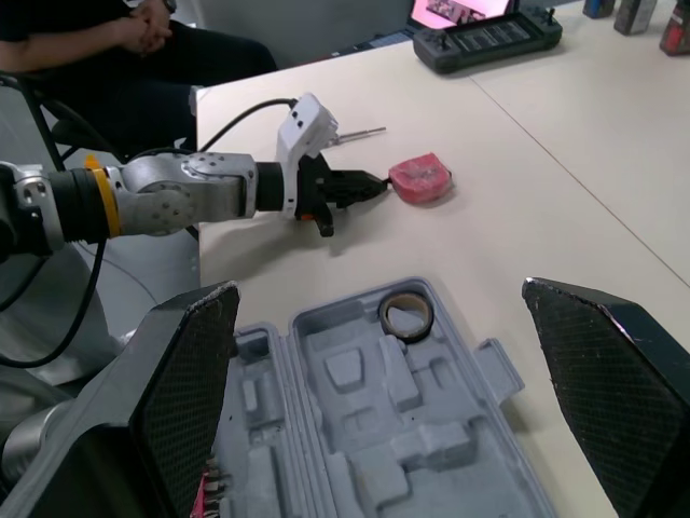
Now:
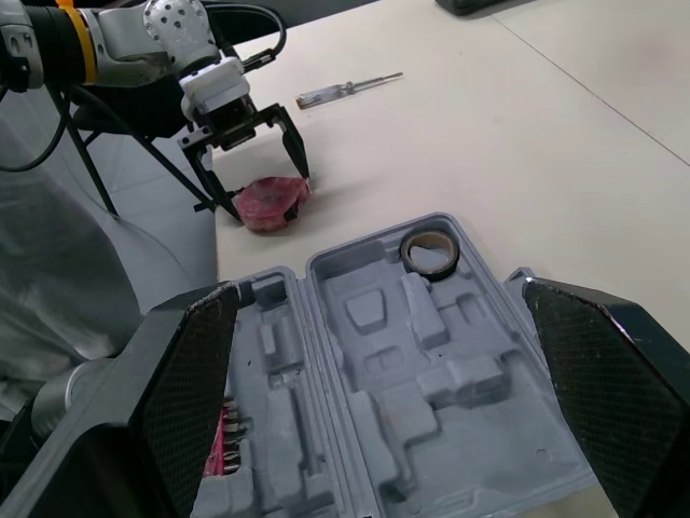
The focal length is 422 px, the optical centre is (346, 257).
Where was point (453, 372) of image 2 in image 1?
[424, 437]
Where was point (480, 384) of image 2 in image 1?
[449, 450]
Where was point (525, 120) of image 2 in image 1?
[498, 185]
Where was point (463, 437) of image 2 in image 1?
[431, 500]
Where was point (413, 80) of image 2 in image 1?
[395, 135]
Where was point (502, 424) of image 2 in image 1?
[468, 488]
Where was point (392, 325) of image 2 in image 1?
[369, 385]
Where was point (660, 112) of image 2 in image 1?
[617, 187]
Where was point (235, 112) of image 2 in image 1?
moved
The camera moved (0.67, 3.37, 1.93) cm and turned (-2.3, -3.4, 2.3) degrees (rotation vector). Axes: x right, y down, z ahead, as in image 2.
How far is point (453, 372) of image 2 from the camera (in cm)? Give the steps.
Match in image 1: (424, 437)
Lens distortion: small
Without the rotation = (424, 437) rotated by (2.3, 3.4, -2.3) degrees = (456, 416)
Parallax in y = 416 - 372 = 44 px
Pixels from centre = 416 - 257 = 159 px
Depth = (focal length * move down - pixels from centre * move ahead) / parallax = (422 * 3.37 - 159 * 1.93) / 44 = (1422.14 - 306.87) / 44 = 1115.27 / 44 = 25.3 cm
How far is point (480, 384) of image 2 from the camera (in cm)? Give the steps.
Match in image 1: (449, 450)
Lens distortion: small
Without the rotation = (449, 450) rotated by (2.3, 3.4, -2.3) degrees = (481, 428)
Parallax in y = 428 - 384 = 44 px
Pixels from centre = 428 - 257 = 171 px
Depth = (focal length * move down - pixels from centre * move ahead) / parallax = (422 * 3.37 - 171 * 1.93) / 44 = (1422.14 - 330.03) / 44 = 1092.11 / 44 = 24.8 cm
